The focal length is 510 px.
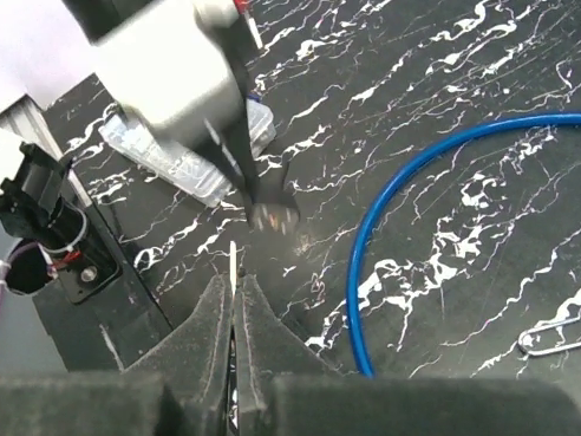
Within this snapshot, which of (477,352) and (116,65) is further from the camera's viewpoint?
(477,352)

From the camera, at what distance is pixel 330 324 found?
1.627 feet

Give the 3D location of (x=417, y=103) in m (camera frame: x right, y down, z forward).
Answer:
(0.145, -0.133, 0.608)

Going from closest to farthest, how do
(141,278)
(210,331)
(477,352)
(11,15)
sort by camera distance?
(210,331)
(477,352)
(141,278)
(11,15)

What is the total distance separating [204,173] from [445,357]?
1.031 ft

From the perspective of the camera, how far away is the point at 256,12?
0.771 m

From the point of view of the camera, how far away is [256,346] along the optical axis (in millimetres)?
89

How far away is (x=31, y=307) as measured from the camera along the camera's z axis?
0.590 m

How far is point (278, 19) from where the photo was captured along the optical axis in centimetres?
74.9

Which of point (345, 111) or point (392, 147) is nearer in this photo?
point (392, 147)

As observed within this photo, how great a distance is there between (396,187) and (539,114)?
0.541 ft

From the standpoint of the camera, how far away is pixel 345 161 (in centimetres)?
59.1

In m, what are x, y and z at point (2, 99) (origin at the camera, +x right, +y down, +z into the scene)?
(-0.466, -0.192, 0.785)

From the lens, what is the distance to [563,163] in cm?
52.6

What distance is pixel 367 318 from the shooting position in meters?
0.490

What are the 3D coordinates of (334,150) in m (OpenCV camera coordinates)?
(0.050, -0.078, 0.602)

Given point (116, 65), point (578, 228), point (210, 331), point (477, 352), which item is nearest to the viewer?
point (210, 331)

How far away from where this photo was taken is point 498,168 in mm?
540

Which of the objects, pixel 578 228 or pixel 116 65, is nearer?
pixel 116 65

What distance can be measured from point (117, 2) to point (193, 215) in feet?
1.202

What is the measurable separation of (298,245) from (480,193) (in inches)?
7.46

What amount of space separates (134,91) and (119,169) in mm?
503

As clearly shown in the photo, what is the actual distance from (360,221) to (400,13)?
1.044 feet
